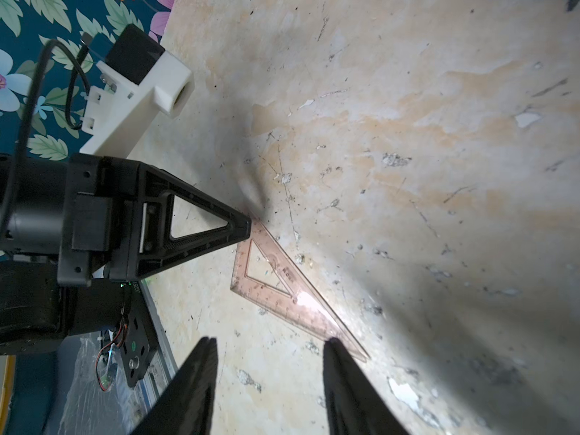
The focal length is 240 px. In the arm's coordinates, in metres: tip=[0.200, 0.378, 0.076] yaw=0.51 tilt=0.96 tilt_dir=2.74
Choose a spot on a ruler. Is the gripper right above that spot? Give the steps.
Ruler: at (298, 304)
Where the gripper would land: (341, 326)
Error right in the image ≈ -0.029 m
Error up in the image ≈ 0.009 m
Image right, in the arm's axes = (cos(yaw), sin(yaw)) = (cos(0.51), sin(0.51)) = (0.873, 0.488)
Image up, in the arm's axes = (-sin(yaw), cos(yaw)) = (-0.488, 0.873)
Move = error right × image right + error up × image up = -0.029 × (0.873, 0.488) + 0.009 × (-0.488, 0.873) = (-0.030, -0.006) m
Goal = tip + move = (0.200, 0.378) + (-0.030, -0.006) = (0.170, 0.372) m
Distance to move = √((-0.030)² + (-0.006)²) = 0.031 m
Lined up (within 0.02 m)? 0.031 ≥ 0.02, so no
